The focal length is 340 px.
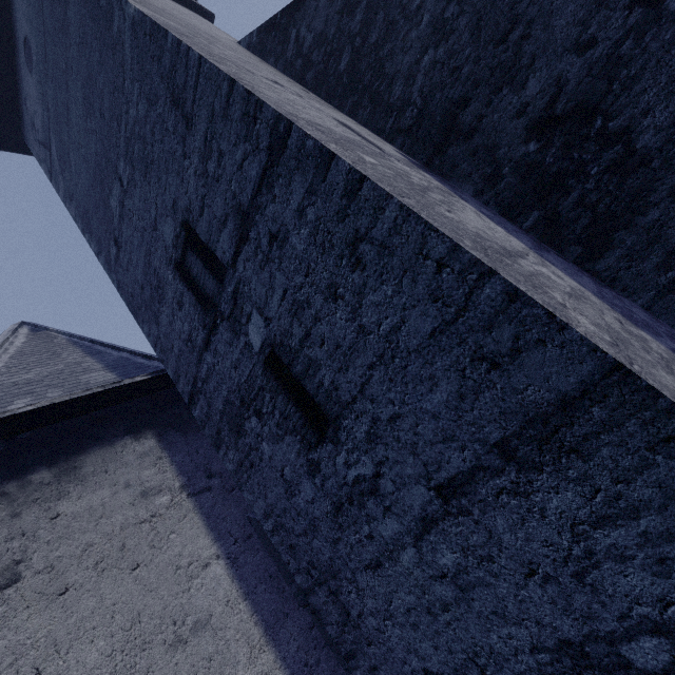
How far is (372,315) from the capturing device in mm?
2117

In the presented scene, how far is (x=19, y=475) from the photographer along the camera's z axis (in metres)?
3.60

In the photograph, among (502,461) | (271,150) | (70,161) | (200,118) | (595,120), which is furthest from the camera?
(70,161)

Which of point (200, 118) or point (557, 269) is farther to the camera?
point (200, 118)

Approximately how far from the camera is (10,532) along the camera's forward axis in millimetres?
3264

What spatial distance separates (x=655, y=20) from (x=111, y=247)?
628 centimetres

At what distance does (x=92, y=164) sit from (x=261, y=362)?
4122 millimetres

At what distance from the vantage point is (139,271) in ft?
14.2

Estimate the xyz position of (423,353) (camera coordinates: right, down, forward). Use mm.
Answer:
(494, 94, 1940)

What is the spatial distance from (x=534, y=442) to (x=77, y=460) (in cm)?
468

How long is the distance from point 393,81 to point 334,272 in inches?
136

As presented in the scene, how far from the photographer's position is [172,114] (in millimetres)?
3137

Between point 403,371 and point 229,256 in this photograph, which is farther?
point 229,256

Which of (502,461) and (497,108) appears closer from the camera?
(502,461)

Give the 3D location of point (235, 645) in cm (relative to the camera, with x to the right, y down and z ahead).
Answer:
(-103, 311, 340)

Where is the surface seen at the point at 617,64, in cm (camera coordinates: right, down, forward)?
(241, -235, 291)

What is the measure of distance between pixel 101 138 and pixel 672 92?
594 cm

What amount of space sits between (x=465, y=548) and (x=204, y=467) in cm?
359

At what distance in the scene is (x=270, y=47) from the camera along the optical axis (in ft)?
17.7

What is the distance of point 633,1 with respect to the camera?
2773 mm

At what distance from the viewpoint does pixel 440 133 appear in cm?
397

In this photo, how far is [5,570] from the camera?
308cm

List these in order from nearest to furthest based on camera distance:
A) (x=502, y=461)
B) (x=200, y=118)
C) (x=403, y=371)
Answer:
(x=502, y=461) → (x=403, y=371) → (x=200, y=118)
